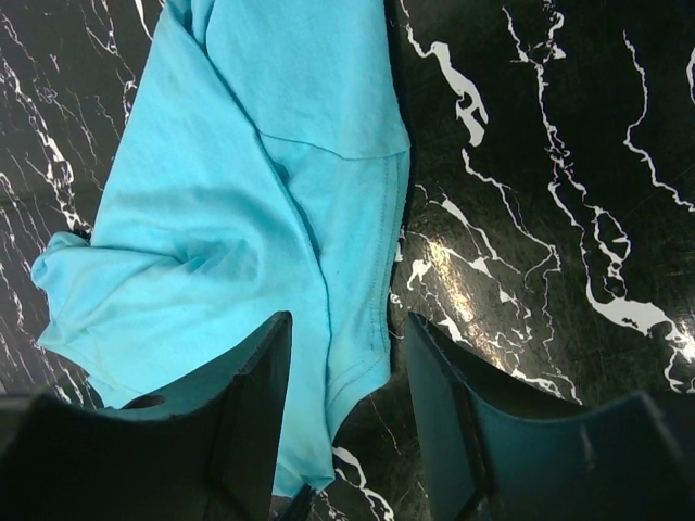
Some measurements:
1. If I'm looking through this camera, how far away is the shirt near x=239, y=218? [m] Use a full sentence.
Seen from the camera, the shirt near x=239, y=218 lies at a depth of 0.278 meters.
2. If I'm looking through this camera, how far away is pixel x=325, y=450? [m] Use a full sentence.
Seen from the camera, pixel x=325, y=450 lies at a depth of 0.319 meters.
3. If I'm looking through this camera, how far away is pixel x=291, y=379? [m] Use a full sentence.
Seen from the camera, pixel x=291, y=379 lies at a depth of 0.318 meters.
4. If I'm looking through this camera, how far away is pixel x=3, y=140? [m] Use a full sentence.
Seen from the camera, pixel x=3, y=140 lies at a depth of 0.462 meters.
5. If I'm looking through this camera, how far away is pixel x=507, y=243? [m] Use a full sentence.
Seen from the camera, pixel x=507, y=243 lies at a depth of 0.210 meters.
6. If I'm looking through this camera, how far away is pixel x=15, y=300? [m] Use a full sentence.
Seen from the camera, pixel x=15, y=300 lies at a depth of 0.581 meters.
